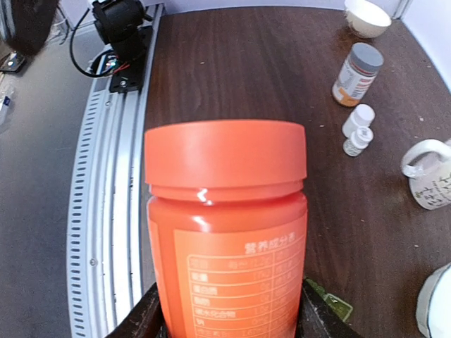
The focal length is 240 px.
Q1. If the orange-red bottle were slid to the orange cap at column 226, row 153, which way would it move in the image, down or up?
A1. up

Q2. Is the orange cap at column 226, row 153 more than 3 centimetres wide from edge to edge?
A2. no

